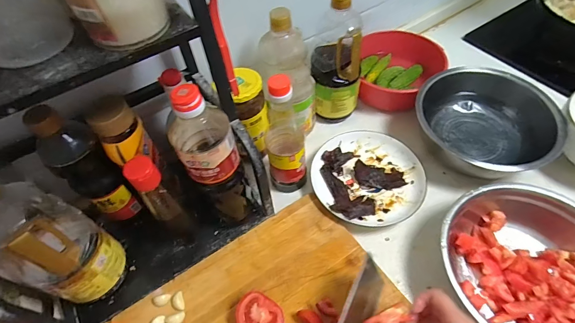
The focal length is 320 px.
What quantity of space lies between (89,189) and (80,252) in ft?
0.346

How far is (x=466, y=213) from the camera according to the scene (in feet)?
1.860

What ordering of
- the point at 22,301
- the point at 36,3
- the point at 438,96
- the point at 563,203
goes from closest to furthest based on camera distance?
1. the point at 36,3
2. the point at 22,301
3. the point at 563,203
4. the point at 438,96

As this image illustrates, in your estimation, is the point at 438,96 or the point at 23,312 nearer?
the point at 23,312

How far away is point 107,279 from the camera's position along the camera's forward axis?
0.473m

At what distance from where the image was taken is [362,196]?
58.8cm

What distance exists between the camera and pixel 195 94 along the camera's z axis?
35.5cm

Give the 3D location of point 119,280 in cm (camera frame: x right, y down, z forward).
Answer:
(-26.2, 18.6, 50.5)

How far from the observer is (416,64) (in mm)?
748

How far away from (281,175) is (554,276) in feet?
1.422

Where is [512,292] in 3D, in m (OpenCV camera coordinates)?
(0.330, 0.192, 0.476)

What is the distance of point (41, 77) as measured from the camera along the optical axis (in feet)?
0.962

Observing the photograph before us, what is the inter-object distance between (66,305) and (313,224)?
39.8 cm

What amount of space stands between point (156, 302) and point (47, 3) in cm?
40.7

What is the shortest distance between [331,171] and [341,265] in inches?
7.11

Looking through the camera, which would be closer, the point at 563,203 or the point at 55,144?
the point at 55,144

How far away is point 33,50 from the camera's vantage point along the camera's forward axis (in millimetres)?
299

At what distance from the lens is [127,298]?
20.13 inches

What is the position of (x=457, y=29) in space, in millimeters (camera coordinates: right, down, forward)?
(462, -359, 882)

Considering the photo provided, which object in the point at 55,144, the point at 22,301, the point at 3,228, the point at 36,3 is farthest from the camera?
the point at 22,301

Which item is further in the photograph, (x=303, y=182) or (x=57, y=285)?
(x=303, y=182)

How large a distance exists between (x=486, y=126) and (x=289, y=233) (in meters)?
0.459

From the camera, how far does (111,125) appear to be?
16.47 inches
